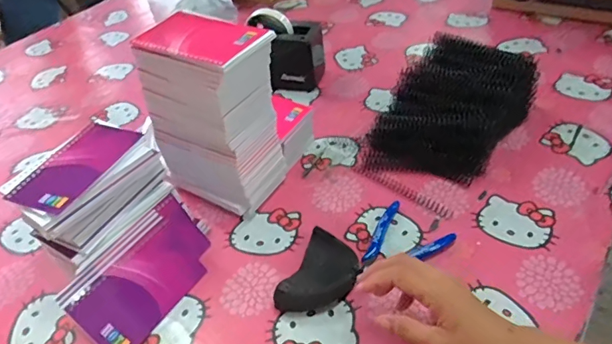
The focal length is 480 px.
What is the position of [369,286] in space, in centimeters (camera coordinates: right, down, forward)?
(5.4, 9.8, 41.1)

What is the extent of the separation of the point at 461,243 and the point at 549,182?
0.516ft

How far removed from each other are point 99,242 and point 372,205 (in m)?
0.315

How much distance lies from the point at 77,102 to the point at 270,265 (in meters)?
0.551

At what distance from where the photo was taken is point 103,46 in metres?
1.083

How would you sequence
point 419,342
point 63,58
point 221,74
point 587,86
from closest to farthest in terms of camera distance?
point 419,342 → point 221,74 → point 587,86 → point 63,58

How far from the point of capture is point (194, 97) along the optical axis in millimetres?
504

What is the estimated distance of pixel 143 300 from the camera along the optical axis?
497 millimetres

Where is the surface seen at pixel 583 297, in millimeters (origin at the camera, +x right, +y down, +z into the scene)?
(278, 126, 481)

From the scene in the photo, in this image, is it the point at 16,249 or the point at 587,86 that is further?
the point at 587,86

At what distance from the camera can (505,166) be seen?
2.058ft

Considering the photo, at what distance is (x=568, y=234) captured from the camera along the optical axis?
0.539 m

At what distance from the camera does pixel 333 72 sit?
845 mm

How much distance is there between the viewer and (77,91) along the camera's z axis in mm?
906

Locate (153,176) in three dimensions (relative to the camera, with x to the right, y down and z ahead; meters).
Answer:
(-0.170, 0.006, 0.534)

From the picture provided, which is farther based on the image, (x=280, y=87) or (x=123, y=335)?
(x=280, y=87)

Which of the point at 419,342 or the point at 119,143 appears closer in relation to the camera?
the point at 419,342

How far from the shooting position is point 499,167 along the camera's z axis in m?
0.624

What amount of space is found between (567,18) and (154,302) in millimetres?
865

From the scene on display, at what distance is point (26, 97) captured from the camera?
900 millimetres

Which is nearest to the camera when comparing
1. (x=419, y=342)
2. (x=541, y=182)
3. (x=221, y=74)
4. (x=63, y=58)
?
(x=419, y=342)

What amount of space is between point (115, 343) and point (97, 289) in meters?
0.056

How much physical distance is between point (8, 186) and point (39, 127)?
1.245 ft
